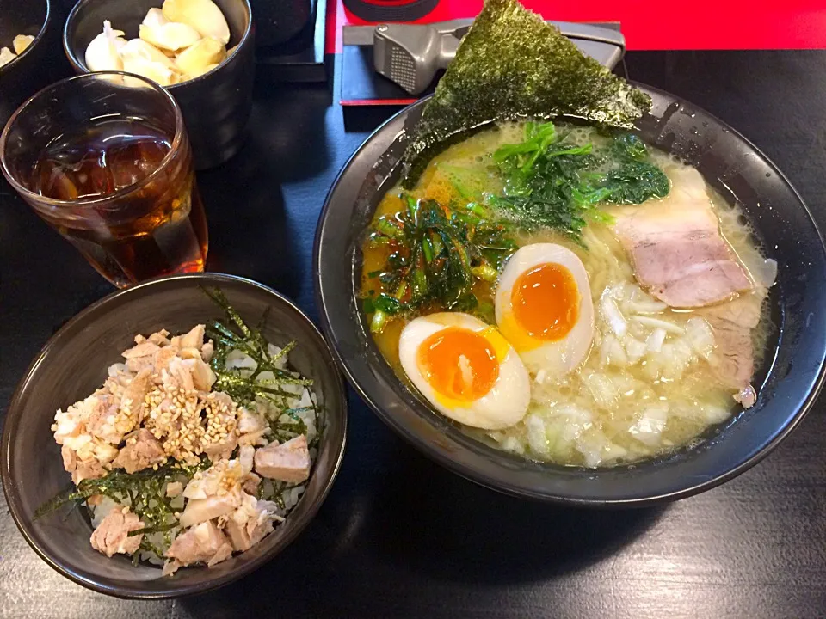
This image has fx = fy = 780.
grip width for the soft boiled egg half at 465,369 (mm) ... 40
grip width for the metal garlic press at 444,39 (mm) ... 39
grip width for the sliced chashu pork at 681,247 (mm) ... 54
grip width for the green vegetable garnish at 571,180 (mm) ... 55
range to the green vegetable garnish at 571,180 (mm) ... 363
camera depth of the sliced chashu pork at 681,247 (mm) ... 346
